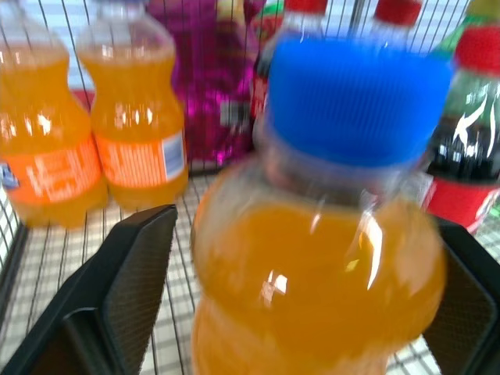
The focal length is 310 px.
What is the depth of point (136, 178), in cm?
23.3
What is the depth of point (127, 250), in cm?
6.8
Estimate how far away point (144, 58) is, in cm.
19.7
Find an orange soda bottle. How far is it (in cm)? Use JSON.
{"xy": [126, 50], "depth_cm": 19.2}
